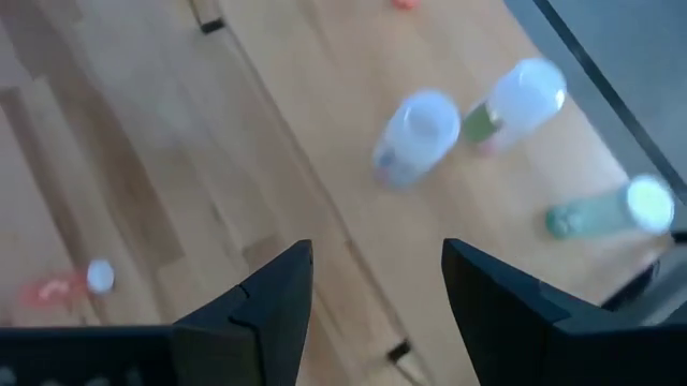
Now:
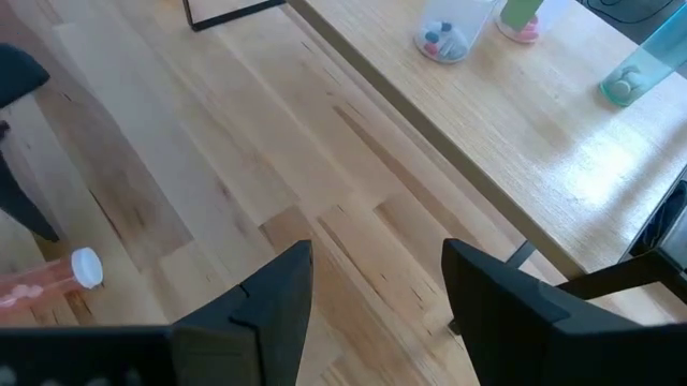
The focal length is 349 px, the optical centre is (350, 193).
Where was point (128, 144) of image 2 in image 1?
[137, 160]
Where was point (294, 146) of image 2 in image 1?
[284, 173]
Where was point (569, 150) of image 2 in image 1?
hidden
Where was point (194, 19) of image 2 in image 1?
[202, 21]
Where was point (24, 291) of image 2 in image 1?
[57, 286]
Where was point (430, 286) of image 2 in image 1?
[379, 319]
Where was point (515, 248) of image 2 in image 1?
hidden
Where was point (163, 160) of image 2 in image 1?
[166, 179]
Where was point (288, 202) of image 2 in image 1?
[270, 229]
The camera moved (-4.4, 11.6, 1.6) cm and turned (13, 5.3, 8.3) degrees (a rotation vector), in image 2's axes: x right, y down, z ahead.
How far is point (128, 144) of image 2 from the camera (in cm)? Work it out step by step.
Match in image 1: (137, 160)
Lens distortion: small
Without the rotation = (137, 160) rotated by (-13, -5.3, -8.3) degrees = (89, 276)
Disparity in y = 276 − 144 = 132 px
Pixels from centre = 276 − 193 = 83 px
Depth = (focal length × move down − pixels from centre × move ahead) / disparity = (349 × 11.6 − 83 × 1.6) / 132 = (4048.4 − 132.8) / 132 = 3915.6 / 132 = 29.7 cm
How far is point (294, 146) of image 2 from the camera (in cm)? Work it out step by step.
Match in image 1: (284, 173)
Lens distortion: small
Without the rotation = (284, 173) rotated by (-13, -5.3, -8.3) degrees = (252, 266)
Disparity in y = 266 − 146 = 120 px
Pixels from centre = 266 − 193 = 73 px
Depth = (focal length × move down − pixels from centre × move ahead) / disparity = (349 × 11.6 − 73 × 1.6) / 120 = (4048.4 − 116.8) / 120 = 3931.6 / 120 = 32.8 cm
